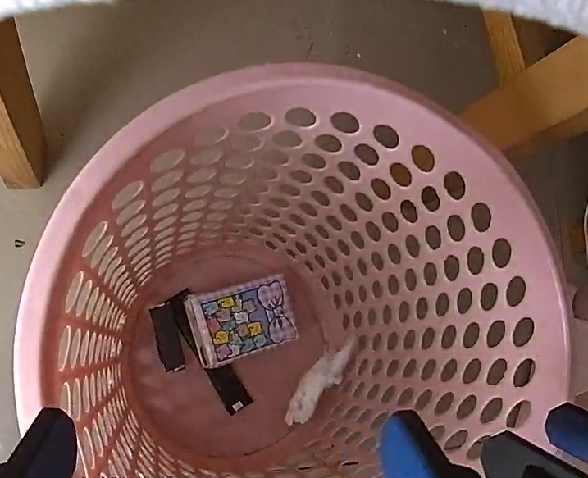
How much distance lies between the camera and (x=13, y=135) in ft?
0.844

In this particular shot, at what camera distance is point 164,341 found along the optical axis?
354mm

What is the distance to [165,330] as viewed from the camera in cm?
35.5

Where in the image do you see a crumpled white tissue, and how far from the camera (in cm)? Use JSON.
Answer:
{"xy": [316, 384], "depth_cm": 38.6}

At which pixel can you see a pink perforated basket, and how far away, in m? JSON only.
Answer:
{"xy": [34, 326], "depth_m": 0.141}

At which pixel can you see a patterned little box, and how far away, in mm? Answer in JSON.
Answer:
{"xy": [247, 320], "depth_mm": 359}

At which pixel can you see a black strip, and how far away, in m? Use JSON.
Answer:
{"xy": [230, 392], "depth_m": 0.368}

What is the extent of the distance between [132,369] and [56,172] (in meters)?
0.163

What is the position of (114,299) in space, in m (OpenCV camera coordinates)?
(-0.100, 0.033, 0.267)

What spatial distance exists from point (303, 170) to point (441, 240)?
86 millimetres

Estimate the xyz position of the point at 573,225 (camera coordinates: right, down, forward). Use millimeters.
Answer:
(337, -22, 539)

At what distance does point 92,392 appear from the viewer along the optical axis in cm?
21.3

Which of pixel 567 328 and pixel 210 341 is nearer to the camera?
pixel 567 328

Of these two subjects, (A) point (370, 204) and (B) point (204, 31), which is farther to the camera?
(B) point (204, 31)

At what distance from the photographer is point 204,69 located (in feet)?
1.391

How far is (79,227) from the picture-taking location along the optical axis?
6.09 inches

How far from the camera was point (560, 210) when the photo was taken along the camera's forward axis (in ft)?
1.756

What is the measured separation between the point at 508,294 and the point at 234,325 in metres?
0.190

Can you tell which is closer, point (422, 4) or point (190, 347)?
point (190, 347)

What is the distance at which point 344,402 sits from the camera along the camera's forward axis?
373 millimetres

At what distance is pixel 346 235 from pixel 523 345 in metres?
0.133
